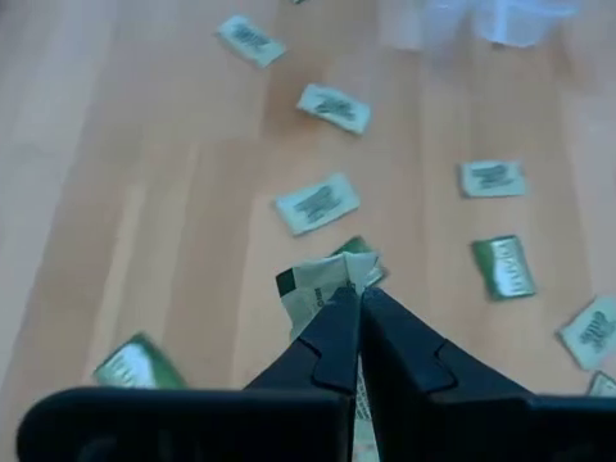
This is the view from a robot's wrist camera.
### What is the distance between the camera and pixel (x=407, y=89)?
38.5 centimeters

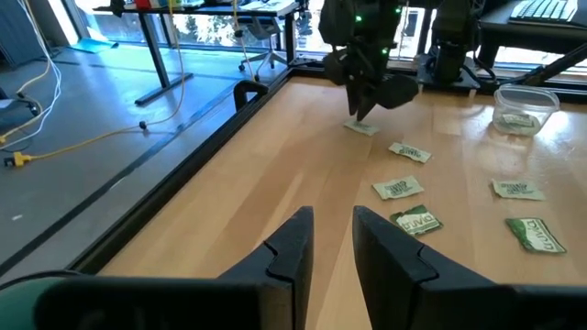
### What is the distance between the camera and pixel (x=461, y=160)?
45.2 centimeters

